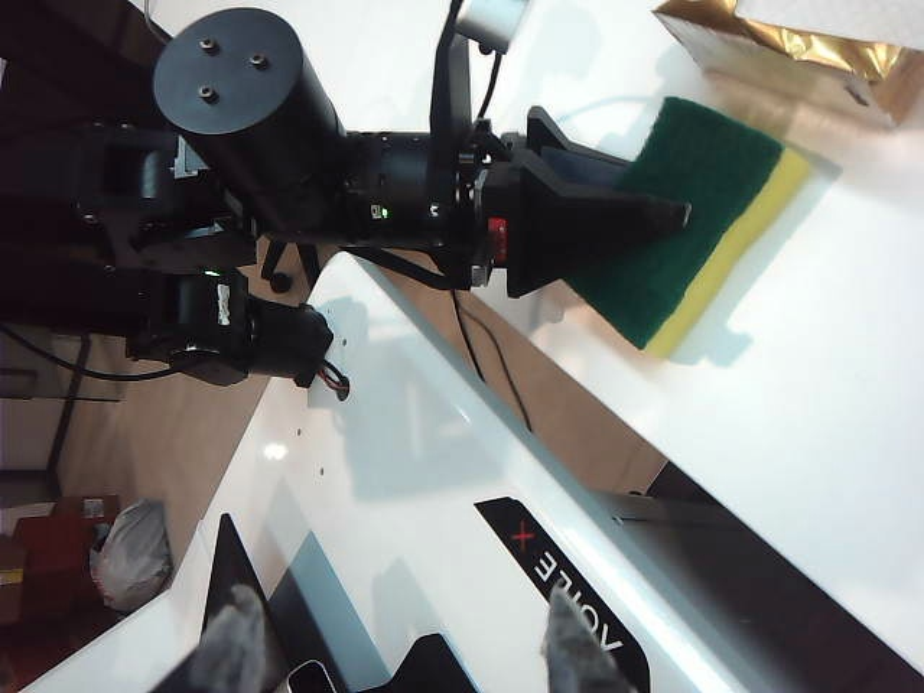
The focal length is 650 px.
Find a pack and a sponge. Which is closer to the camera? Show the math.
Pack: at (780, 42), depth ≈ 23.8 cm
Sponge: at (709, 217), depth ≈ 28.1 cm
Compare the depths: 23.8 < 28.1
Answer: pack
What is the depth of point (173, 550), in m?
2.827
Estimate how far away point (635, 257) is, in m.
0.305
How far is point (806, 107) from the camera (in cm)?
28.2
